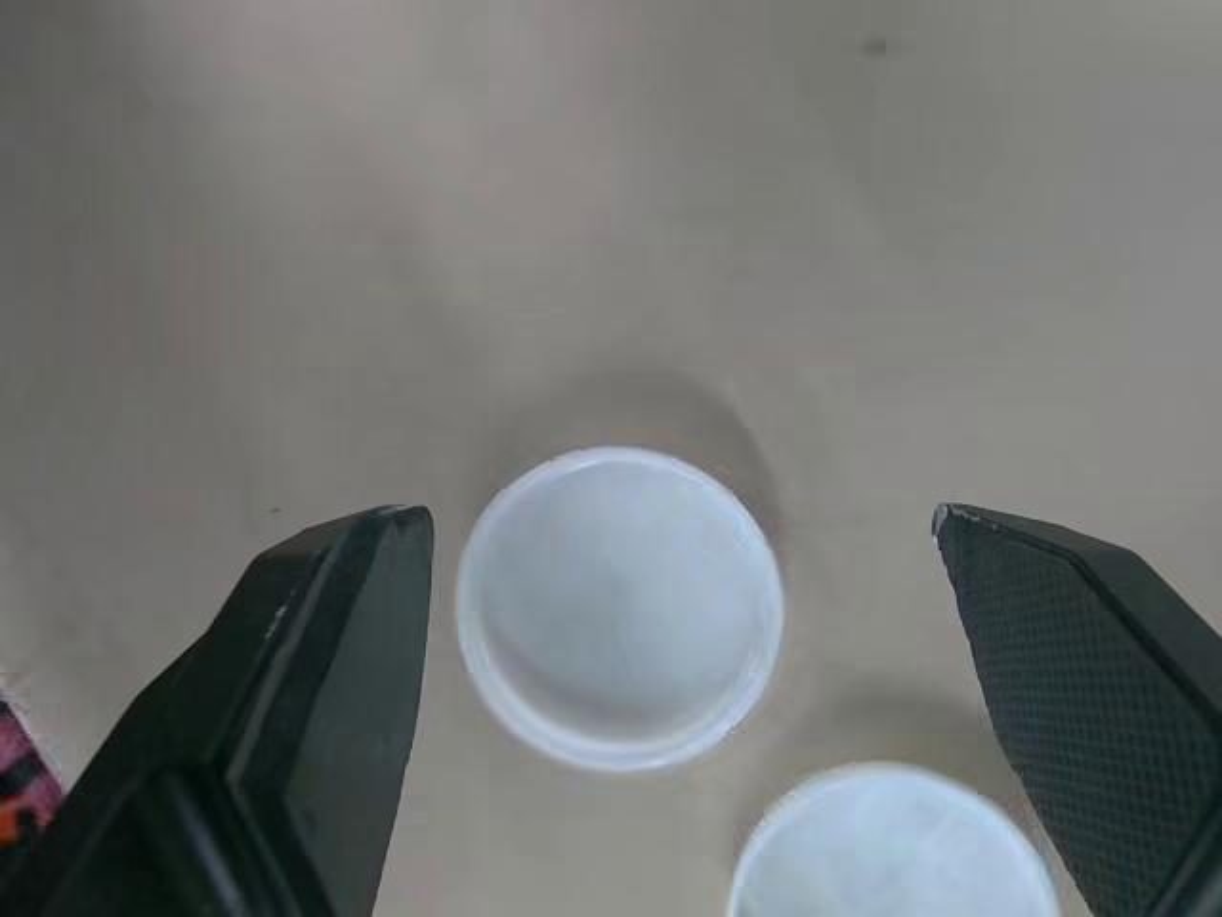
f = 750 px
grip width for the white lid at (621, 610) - 6 cm.
